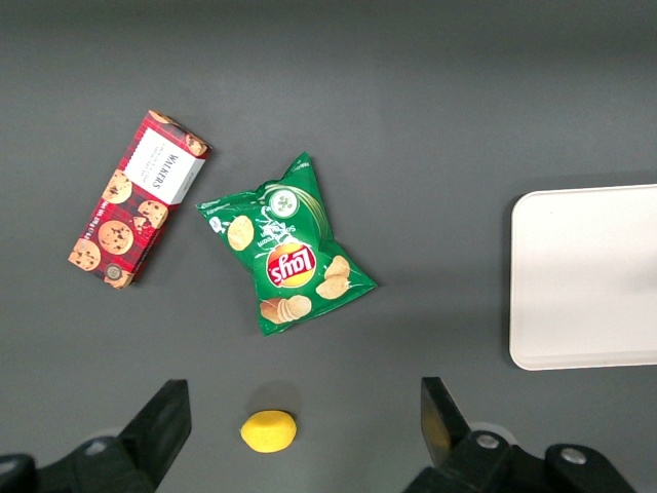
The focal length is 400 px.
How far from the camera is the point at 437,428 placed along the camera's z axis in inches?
4.61

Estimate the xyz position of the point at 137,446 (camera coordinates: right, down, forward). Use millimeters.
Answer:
(-52, 52, 105)

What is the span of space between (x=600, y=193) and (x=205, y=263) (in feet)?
1.784

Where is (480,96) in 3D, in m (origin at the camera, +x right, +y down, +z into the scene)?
(0.193, -0.201, 0.510)

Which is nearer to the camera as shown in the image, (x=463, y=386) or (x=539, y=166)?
(x=539, y=166)

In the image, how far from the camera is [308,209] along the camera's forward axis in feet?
1.621

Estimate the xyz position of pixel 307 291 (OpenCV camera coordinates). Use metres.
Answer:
(-0.031, 0.051, 0.516)

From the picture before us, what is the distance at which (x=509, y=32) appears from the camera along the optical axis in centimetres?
49.6

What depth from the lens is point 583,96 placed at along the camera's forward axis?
0.512m

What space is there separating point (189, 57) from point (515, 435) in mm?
712

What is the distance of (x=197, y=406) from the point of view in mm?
599

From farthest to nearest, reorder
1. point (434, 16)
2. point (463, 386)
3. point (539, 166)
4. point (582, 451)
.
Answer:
point (463, 386) → point (539, 166) → point (434, 16) → point (582, 451)

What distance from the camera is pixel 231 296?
0.564m

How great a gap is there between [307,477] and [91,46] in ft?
2.203

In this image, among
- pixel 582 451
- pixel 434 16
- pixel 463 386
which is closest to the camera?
pixel 582 451

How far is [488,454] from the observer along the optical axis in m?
0.093

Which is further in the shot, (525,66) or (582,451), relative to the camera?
(525,66)

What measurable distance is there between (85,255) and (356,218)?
1.161 feet

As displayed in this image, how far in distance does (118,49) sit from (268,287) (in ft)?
1.161

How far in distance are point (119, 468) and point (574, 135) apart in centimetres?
60.2

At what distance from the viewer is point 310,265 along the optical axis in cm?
50.6

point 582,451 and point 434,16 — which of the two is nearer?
point 582,451

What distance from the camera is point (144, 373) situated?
1.901 ft
